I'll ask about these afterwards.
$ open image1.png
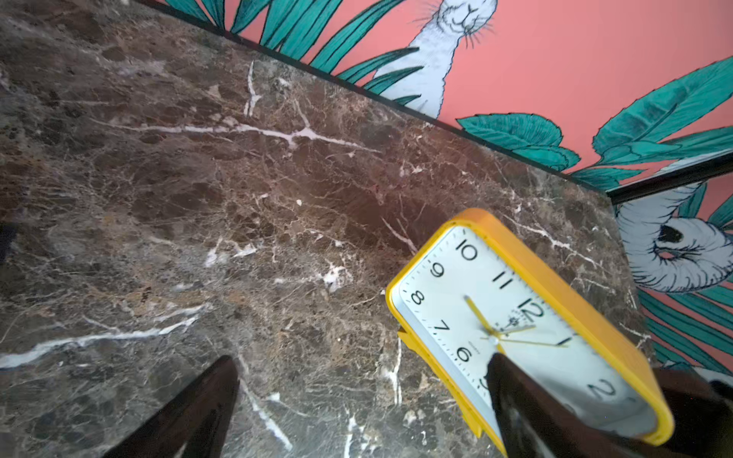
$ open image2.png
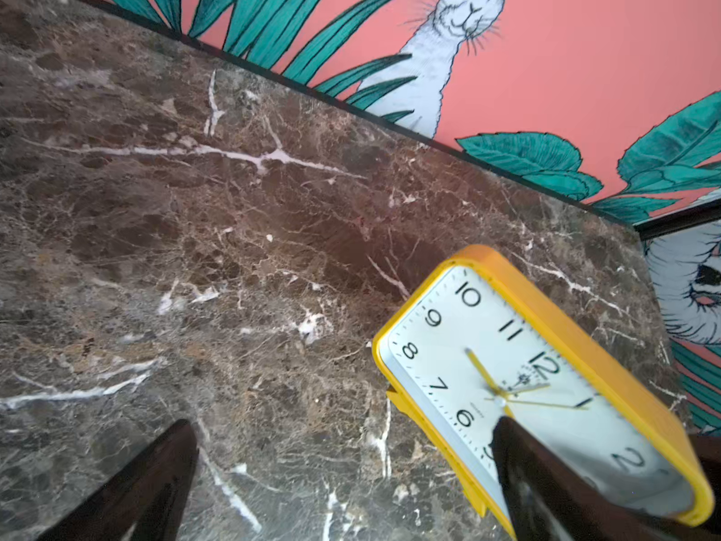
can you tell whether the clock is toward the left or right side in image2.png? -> Right
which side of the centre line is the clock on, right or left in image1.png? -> Right
